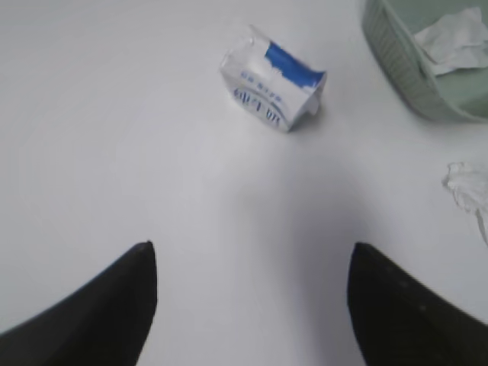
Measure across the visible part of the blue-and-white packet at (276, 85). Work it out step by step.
True size: about 7.3 cm
Opposite edges: (226, 54), (317, 111)
Size in the image = sqrt((317 - 226)^2 + (111 - 54)^2) = 107 px
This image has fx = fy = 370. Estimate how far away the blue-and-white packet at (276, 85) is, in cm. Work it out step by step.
Depth = focal length * true size / size in the image = 370 * 7.3 / 107 = 25.2 cm
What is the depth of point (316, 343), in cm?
34.6
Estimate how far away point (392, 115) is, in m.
0.344
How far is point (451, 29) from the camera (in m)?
0.332
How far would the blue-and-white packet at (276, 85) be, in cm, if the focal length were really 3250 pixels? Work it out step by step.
Depth = focal length * true size / size in the image = 3250 * 7.3 / 107 = 221.7 cm
